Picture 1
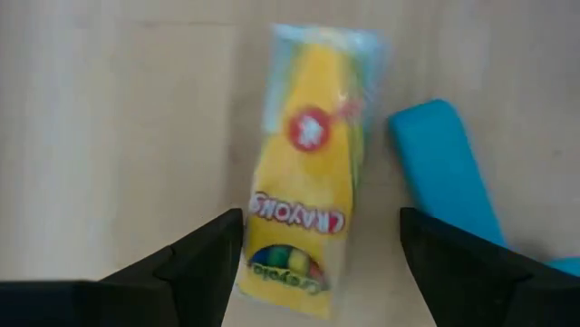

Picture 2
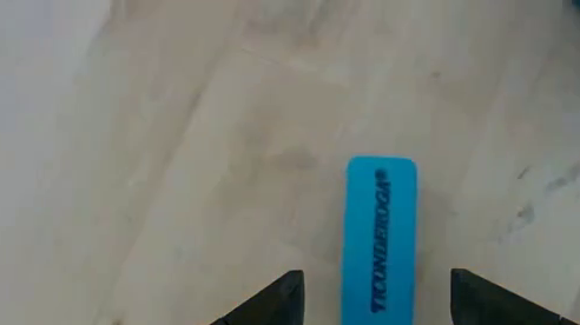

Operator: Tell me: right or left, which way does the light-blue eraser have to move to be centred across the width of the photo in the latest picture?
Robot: left
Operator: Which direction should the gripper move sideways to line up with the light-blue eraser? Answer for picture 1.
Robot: right
